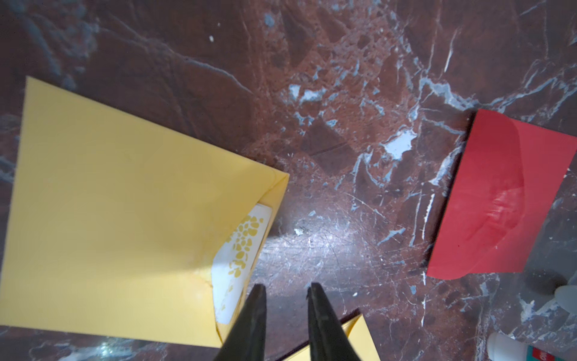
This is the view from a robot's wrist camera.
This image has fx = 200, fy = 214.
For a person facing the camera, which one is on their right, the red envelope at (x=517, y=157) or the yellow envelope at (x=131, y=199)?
the yellow envelope
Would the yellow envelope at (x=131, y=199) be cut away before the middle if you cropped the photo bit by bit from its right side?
no
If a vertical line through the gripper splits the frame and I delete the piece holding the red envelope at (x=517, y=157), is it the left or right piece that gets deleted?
right
